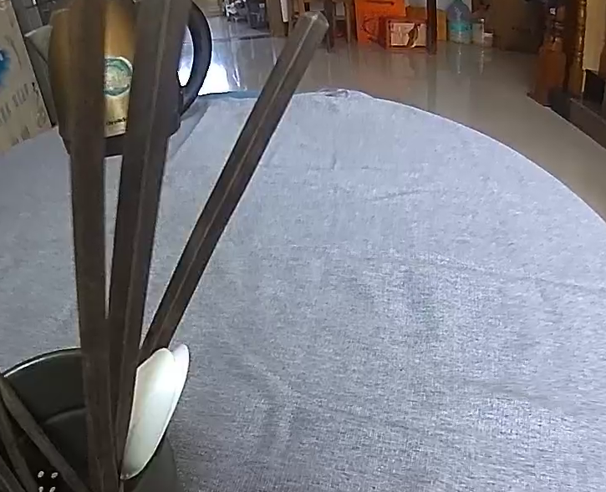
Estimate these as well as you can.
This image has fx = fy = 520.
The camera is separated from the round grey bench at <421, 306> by 353 mm.
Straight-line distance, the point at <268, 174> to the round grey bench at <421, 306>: 238 mm.
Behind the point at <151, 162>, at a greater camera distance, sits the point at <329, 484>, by 148 mm.
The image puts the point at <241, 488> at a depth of 235 mm.
